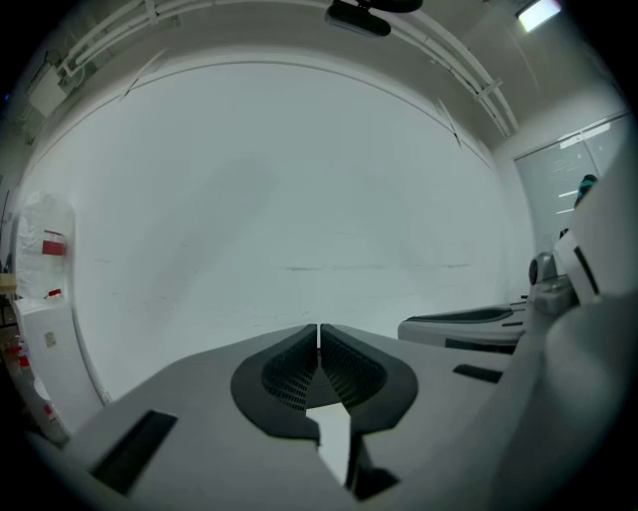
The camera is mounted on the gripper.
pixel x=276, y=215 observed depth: 0.401 meters.
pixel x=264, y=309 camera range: 0.380 meters.
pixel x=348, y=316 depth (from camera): 0.433 meters.
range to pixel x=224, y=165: 0.371 meters.
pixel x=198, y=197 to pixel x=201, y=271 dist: 0.215 meters.
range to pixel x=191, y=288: 0.335 meters.
